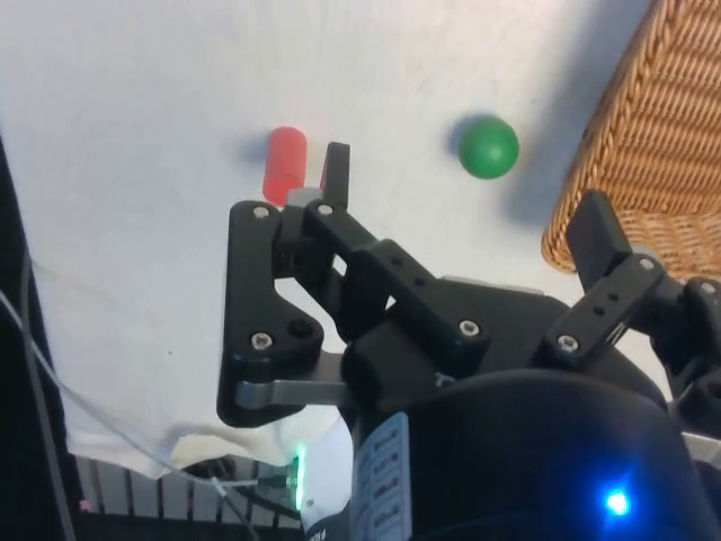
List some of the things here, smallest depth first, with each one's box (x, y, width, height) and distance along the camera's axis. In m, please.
green ball: [460, 116, 59, 63]; 0.480 m
red cylinder: [262, 126, 46, 80]; 0.484 m
brown wicker basket: [542, 0, 179, 278]; 0.502 m

